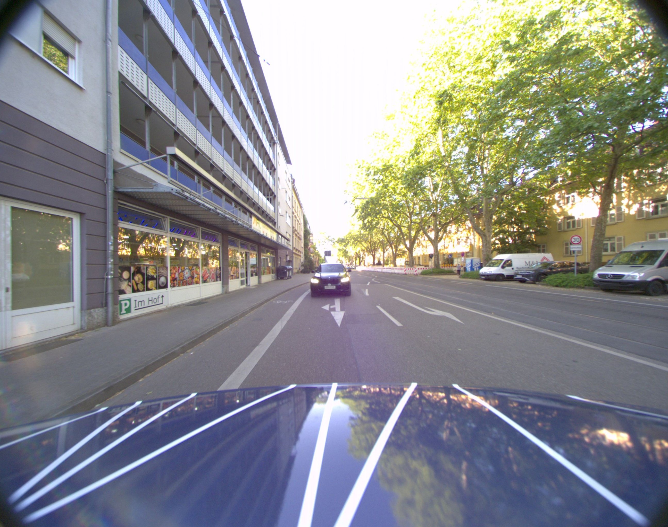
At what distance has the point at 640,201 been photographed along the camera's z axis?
2078cm

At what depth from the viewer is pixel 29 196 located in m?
3.95

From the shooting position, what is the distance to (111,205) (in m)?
5.51

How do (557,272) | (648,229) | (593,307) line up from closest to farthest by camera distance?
(593,307) < (557,272) < (648,229)

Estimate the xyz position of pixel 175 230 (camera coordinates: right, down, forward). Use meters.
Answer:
(-6.50, -1.44, 9.54)

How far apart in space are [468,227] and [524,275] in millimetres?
30705

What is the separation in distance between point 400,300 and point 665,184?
2701 centimetres

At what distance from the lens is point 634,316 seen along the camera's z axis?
6745 millimetres

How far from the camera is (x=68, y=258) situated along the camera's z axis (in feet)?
15.4

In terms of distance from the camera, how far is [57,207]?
14.4 ft

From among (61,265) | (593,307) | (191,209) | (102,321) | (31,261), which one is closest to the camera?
(31,261)

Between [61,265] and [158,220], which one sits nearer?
[61,265]

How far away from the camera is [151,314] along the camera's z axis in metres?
6.86

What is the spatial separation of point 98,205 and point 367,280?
19700 millimetres

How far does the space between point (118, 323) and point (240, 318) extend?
2844 millimetres

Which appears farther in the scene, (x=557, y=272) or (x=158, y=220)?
(x=557, y=272)

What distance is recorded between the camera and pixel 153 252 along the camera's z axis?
2259 cm

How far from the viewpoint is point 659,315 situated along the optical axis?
22.5 feet

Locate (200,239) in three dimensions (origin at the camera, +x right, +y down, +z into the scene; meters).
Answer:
(-5.61, -1.12, 9.78)

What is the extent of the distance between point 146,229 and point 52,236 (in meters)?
3.72

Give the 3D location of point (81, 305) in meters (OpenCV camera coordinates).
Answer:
(-5.20, 0.80, 4.80)

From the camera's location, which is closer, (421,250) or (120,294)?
(120,294)

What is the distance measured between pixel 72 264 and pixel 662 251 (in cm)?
2103
